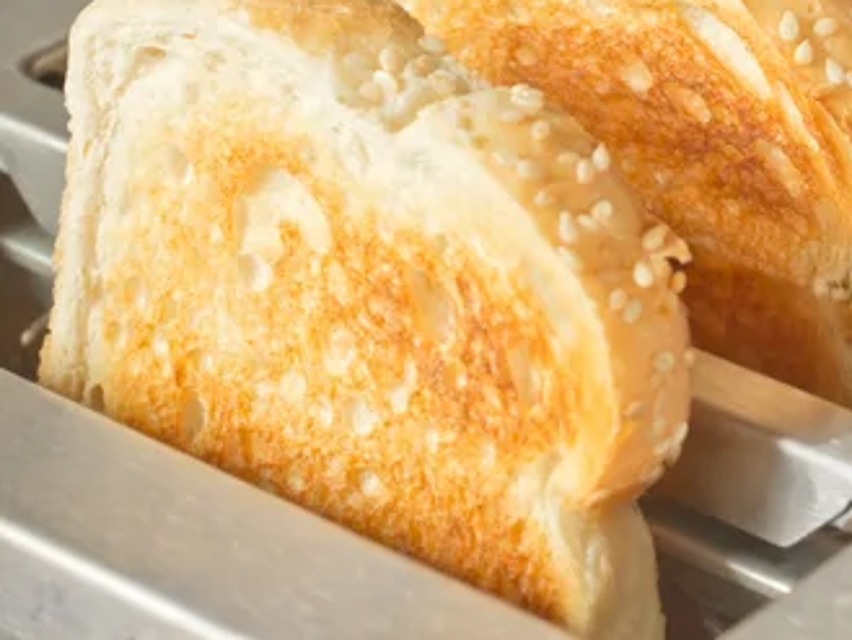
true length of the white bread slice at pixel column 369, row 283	11.9 cm.
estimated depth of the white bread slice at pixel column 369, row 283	58.6 cm.
